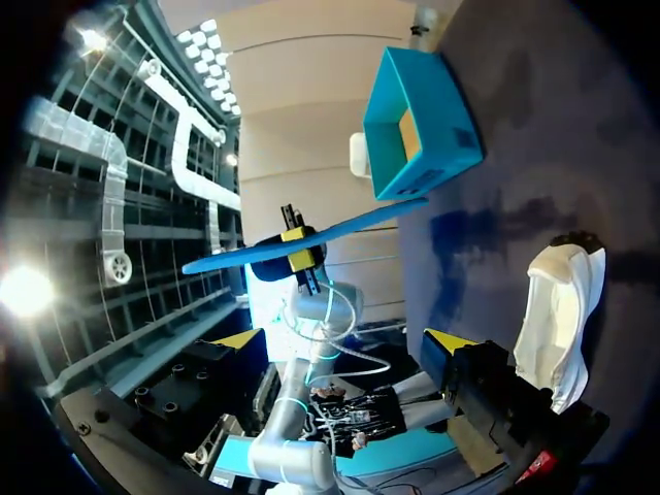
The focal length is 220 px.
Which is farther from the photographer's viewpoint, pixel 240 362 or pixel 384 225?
pixel 384 225

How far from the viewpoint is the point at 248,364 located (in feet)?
0.273

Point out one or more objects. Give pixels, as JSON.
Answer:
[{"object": "insole", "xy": [310, 239]}, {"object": "shoe", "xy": [557, 308]}]

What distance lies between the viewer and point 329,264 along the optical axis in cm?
200.8

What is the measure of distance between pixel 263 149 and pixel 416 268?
188.1 cm

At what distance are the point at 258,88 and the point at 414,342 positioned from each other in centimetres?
240.9

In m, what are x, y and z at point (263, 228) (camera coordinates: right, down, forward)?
(-0.771, -0.238, 1.949)

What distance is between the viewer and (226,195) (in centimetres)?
528.6

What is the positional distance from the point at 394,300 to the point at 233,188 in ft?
18.259

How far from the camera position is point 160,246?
3.728m

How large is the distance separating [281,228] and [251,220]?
1.033 ft

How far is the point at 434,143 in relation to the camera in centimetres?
31.1

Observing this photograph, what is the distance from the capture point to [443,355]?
85 mm

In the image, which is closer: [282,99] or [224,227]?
[282,99]

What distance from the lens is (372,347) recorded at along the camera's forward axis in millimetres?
2035

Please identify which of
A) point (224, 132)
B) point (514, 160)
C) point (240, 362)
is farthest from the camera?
point (224, 132)

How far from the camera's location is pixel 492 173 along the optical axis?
1.027ft

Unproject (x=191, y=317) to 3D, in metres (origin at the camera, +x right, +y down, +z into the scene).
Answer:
(-4.209, 1.743, 4.681)
